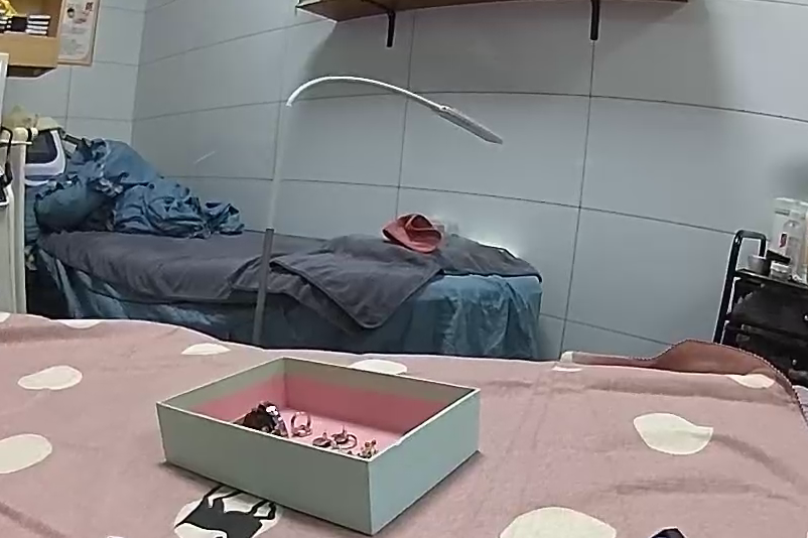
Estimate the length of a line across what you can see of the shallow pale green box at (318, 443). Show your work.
True size ≈ 22.5 cm
Opposite edges: (158, 417), (458, 466)
Size in the image = sqrt((458 - 158)^2 + (466 - 417)^2) = 304 px
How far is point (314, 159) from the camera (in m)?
2.076
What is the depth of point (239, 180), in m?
2.351
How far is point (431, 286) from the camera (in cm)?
114.4
